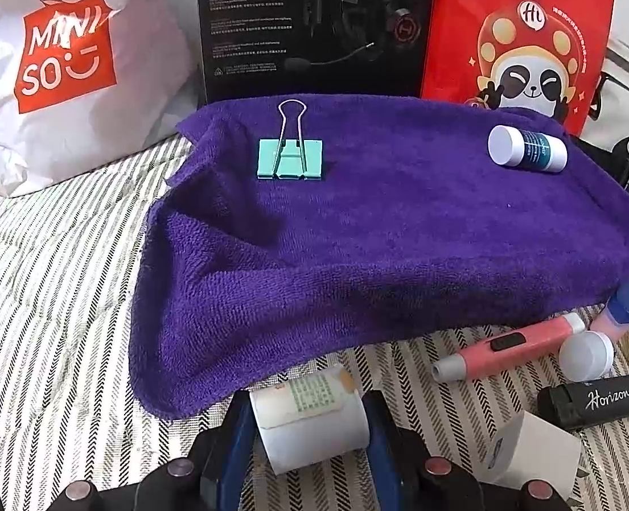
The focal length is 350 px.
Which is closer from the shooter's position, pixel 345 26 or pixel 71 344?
pixel 71 344

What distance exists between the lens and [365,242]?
0.179m

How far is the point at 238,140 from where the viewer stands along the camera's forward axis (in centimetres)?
22.6

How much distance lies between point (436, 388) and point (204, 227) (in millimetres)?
107

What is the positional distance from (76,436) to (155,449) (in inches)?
1.49

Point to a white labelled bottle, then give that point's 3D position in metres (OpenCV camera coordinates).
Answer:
(309, 423), at (-0.001, 0.046, 0.089)

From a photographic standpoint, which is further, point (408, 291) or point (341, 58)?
point (341, 58)

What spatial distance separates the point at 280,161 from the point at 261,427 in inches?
6.73

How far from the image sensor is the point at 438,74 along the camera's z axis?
11.56 inches

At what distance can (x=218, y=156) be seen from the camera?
0.608ft

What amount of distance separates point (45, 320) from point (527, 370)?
243mm

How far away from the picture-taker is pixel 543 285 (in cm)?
12.9

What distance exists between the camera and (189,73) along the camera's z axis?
0.918 ft

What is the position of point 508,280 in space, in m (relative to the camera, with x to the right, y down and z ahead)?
(0.078, 0.007, 0.125)

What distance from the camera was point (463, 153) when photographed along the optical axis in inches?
10.72

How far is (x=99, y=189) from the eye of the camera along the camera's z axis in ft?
0.776

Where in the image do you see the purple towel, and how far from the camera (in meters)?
(399, 235), 0.185 meters

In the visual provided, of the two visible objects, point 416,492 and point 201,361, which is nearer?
point 416,492

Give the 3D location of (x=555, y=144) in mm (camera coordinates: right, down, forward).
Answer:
(216, -111, 252)
